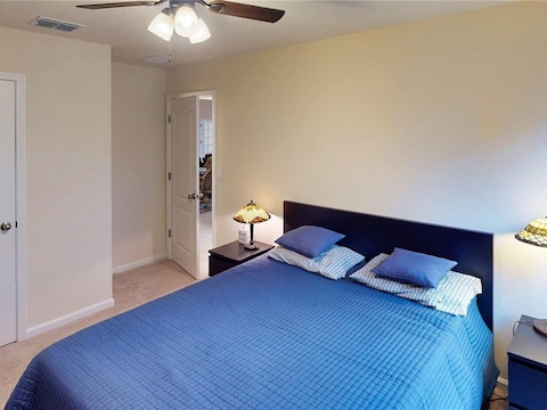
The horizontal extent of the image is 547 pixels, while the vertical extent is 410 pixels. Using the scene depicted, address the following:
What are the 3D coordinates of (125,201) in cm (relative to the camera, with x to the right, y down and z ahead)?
(-175, -5, 435)

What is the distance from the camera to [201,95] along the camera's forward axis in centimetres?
403

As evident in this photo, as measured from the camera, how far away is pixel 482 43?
2330 mm

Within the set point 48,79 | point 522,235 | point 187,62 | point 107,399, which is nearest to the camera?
point 107,399

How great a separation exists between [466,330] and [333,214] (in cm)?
131

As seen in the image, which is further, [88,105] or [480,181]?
[88,105]

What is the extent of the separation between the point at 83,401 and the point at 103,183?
2.31 m

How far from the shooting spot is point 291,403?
1.38 meters

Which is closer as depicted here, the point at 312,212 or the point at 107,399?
the point at 107,399

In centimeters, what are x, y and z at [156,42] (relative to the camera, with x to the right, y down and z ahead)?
(-101, -140, 318)

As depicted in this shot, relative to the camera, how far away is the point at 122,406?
1.33 meters

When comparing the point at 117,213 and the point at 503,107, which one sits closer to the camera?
the point at 503,107

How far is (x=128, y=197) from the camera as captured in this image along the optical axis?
437 centimetres

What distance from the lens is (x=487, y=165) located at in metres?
2.36

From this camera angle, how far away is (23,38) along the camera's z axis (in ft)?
8.98

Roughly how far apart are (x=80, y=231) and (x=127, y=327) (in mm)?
1694

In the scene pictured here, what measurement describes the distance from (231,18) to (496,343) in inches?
108

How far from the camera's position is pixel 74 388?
4.73ft

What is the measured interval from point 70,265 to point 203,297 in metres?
1.64

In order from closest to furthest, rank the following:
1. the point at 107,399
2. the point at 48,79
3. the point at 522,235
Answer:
the point at 107,399 → the point at 522,235 → the point at 48,79

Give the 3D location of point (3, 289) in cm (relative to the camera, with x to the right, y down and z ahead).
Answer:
(-207, 65, 280)

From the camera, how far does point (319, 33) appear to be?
2.88 metres

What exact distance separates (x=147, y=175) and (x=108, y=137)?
1.24m
